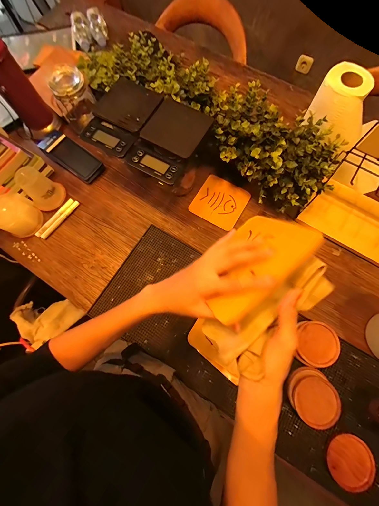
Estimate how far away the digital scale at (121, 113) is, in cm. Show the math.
Opposite edges: (139, 85), (98, 147)
Actual size ≈ 17.8 cm
Size in the image = √((139 - 98)² + (147 - 85)²) = 74 px
Focal length ≈ 220 px
Depth = focal length · actual size / size in the image = 220 · 17.8 / 74 = 52.9 cm
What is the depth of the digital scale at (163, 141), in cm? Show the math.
Opposite edges: (189, 107), (149, 175)
Actual size ≈ 18.2 cm
Size in the image = √((189 - 149)² + (175 - 107)²) = 79 px
Depth = focal length · actual size / size in the image = 220 · 18.2 / 79 = 50.7 cm
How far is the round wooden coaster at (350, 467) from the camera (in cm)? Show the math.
Opposite edges: (350, 434), (351, 493)
Actual size ≈ 12.6 cm
Size in the image = √((351 - 350)² + (493 - 434)²) = 59 px
Depth = focal length · actual size / size in the image = 220 · 12.6 / 59 = 47.0 cm
